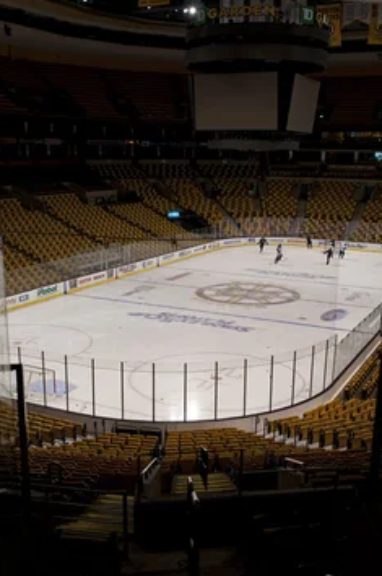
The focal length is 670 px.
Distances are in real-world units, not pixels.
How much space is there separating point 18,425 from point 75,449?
18.8ft

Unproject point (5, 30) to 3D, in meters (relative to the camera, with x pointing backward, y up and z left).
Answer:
(-34.18, 12.58, 9.10)

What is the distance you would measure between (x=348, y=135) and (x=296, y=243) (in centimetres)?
1170

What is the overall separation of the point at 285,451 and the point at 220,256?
26766mm

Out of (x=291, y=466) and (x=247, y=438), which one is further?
(x=247, y=438)

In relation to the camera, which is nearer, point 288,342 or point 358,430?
point 358,430

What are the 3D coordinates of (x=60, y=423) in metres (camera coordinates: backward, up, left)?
(-12.41, -2.54, 2.43)

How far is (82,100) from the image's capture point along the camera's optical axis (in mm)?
42232

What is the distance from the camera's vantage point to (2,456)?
4576mm

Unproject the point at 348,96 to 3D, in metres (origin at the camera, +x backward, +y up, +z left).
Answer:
(-47.83, 13.06, -10.84)

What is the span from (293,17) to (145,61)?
26487mm

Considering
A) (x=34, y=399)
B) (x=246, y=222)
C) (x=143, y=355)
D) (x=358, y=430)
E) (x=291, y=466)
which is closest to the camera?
(x=291, y=466)

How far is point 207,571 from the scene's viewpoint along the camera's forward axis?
15.5ft

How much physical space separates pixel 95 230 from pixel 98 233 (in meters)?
0.31

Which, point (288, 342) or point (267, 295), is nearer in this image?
point (288, 342)

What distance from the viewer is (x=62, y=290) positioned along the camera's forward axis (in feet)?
84.5

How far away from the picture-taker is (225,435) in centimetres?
1160

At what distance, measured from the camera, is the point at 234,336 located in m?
19.3

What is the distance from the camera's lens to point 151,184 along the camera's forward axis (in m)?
43.8

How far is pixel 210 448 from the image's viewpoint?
10.3m

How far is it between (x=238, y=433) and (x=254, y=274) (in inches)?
749

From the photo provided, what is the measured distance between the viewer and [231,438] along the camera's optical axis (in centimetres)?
1124

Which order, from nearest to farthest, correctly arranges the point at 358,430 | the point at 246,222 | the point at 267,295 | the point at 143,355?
the point at 358,430
the point at 143,355
the point at 267,295
the point at 246,222
